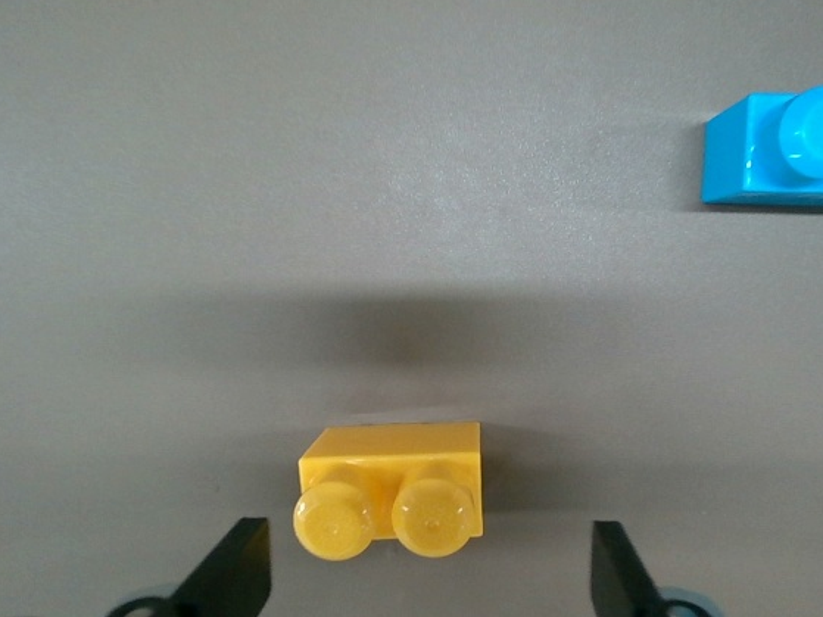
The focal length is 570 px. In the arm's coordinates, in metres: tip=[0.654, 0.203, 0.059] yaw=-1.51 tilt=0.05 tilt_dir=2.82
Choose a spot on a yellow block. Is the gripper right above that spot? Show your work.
Yellow block: at (390, 469)
Going straight down, the gripper lands at: (437, 506)
Offset right in the picture ~ -0.017 m
Offset up in the picture ~ 0.007 m
Picture right, in the arm's axes = (cos(yaw), sin(yaw)) = (cos(-1.51), sin(-1.51)) = (0.061, -0.998)
Picture up, in the arm's axes = (-sin(yaw), cos(yaw)) = (0.998, 0.061)
Move = offset right * picture right + offset up * picture up = -0.017 * (0.061, -0.998) + 0.007 * (0.998, 0.061) = (0.006, 0.017) m
Goal = tip + move = (0.654, 0.203) + (0.006, 0.017) = (0.660, 0.220) m
Distance to move = sqrt(0.006**2 + 0.017**2) = 0.018 m
Lined up (within 0.02 m)? 0.018 < 0.02, so yes
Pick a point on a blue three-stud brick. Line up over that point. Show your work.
Blue three-stud brick: at (817, 143)
Going straight down, the gripper lands at: (437, 506)
Offset right in the picture ~ 0.114 m
Offset up in the picture ~ 0.109 m
Picture right, in the arm's axes = (cos(yaw), sin(yaw)) = (cos(-1.51), sin(-1.51)) = (0.061, -0.998)
Picture up, in the arm's axes = (-sin(yaw), cos(yaw)) = (0.998, 0.061)
Move = offset right * picture right + offset up * picture up = 0.114 * (0.061, -0.998) + 0.109 * (0.998, 0.061) = (0.116, -0.107) m
Goal = tip + move = (0.654, 0.203) + (0.116, -0.107) = (0.770, 0.096) m
Distance to move = sqrt(0.116**2 + (-0.107)**2) = 0.158 m
Lined up before the move (within 0.02 m)? 0.158 >= 0.02, so no
